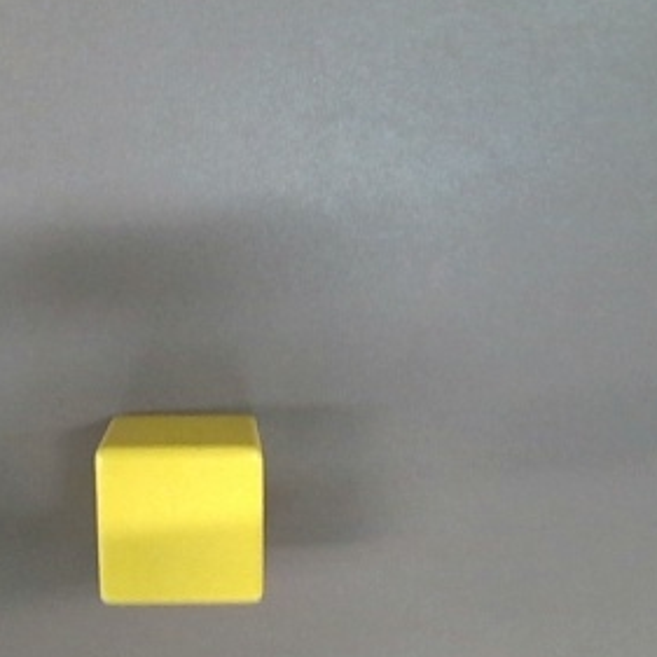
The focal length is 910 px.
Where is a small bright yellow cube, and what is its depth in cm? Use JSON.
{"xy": [178, 475], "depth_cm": 27.1}
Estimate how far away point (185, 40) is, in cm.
28.8
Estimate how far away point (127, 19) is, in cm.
28.6
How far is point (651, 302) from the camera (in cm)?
30.3
